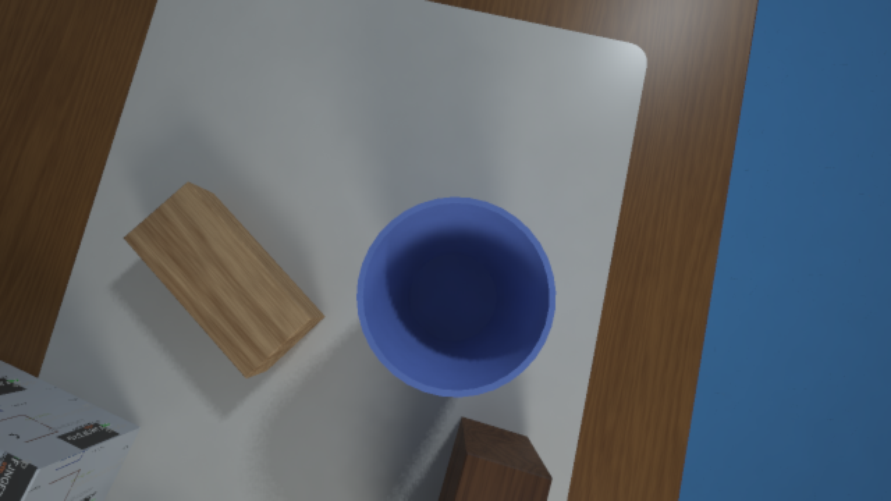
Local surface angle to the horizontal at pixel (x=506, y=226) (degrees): 81
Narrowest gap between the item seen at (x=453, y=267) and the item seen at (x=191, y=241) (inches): 2.0
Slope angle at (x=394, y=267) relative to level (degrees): 82
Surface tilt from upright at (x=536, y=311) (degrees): 8
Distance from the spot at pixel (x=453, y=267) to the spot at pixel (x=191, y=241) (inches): 6.5
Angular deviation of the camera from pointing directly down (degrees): 6
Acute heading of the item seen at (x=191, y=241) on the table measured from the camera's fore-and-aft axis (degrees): 42
